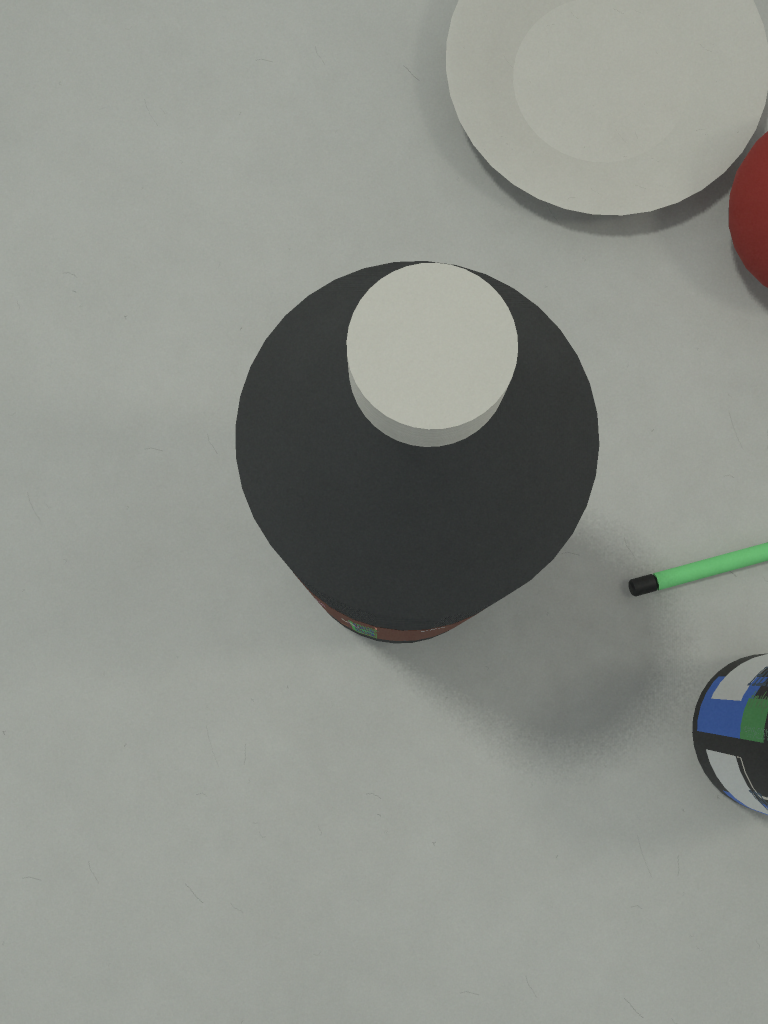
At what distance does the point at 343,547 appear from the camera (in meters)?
0.259

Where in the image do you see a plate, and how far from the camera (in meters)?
(608, 95), 0.537 meters

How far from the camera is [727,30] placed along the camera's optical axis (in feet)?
1.739

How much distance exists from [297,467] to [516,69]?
13.94 inches

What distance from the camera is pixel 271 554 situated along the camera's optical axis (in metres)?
0.511

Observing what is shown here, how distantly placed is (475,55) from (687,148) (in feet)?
0.343

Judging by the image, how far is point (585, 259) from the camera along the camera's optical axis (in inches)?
20.87

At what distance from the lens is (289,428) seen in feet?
0.829

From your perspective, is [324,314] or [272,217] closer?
[324,314]

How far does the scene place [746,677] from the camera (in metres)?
0.453

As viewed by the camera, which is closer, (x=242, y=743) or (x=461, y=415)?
(x=461, y=415)

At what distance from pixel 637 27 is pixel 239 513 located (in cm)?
29.1

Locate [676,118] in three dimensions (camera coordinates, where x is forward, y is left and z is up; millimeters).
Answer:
(535, -134, 181)

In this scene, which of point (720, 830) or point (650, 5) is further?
point (650, 5)

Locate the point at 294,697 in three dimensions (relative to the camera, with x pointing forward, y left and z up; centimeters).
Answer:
(50.2, 3.9, -8.0)

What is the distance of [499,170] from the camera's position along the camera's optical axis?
514mm

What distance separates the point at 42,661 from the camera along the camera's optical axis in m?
0.504

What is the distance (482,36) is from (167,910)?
1.341 feet
